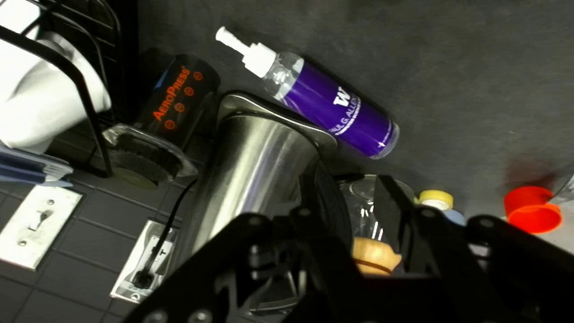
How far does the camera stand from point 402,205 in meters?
0.139

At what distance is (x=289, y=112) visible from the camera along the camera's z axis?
419mm

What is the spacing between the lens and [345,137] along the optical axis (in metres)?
0.346

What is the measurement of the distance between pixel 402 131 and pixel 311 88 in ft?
0.460

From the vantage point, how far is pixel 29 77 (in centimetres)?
29.3

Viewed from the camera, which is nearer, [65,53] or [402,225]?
[402,225]

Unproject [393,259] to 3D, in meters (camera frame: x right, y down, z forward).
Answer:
(0.144, 0.132, 0.446)

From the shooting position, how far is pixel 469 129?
0.346 meters

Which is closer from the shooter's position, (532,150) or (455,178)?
(532,150)

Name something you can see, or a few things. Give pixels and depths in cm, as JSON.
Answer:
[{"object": "purple bottle", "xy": [341, 110], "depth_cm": 32.1}, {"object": "AeroPress", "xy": [181, 96], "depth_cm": 36.2}]

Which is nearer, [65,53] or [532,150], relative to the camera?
[65,53]

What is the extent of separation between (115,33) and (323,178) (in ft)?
0.903

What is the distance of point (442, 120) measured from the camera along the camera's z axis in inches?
13.69

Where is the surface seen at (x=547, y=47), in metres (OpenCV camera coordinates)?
(0.194, -0.085, 0.246)

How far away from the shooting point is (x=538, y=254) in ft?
0.333

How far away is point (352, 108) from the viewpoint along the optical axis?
0.327m

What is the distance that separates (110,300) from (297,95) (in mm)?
388

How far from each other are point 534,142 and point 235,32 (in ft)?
1.054
